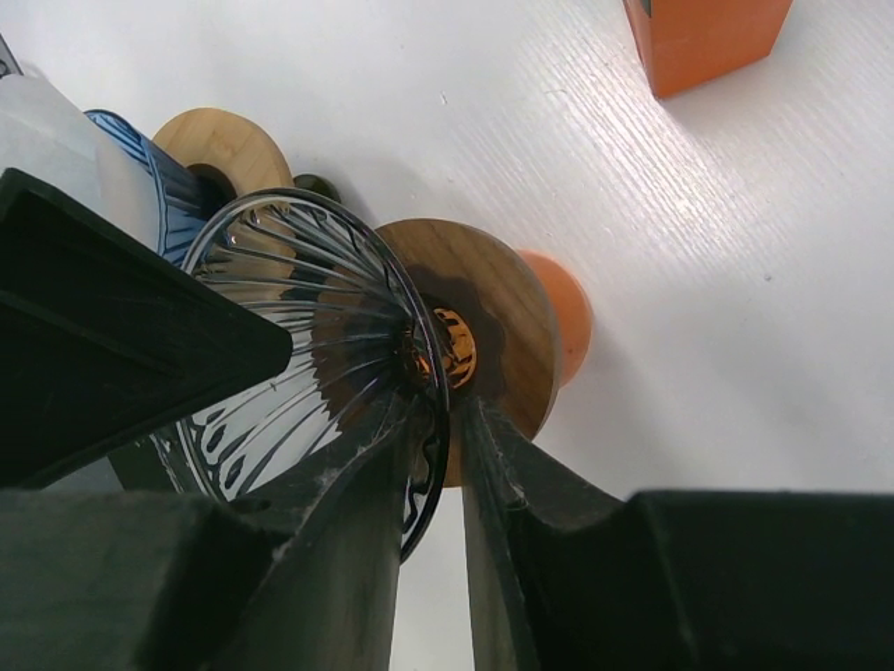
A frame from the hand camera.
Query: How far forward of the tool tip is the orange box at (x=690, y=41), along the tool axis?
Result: About 15.4 centimetres
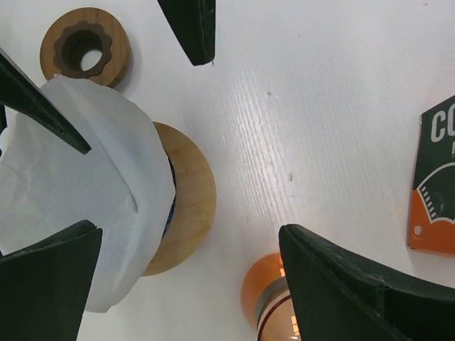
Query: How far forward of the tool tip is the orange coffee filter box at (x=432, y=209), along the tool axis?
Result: About 7.6 centimetres
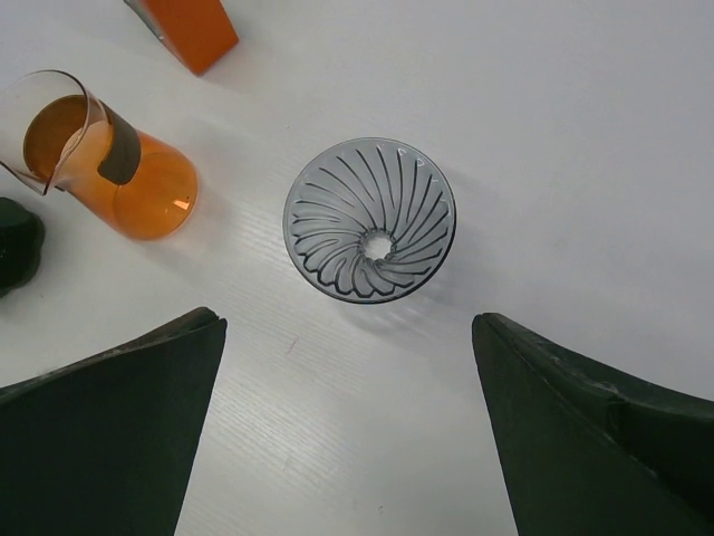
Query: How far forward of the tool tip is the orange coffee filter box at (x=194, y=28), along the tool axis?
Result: About 31.7 centimetres
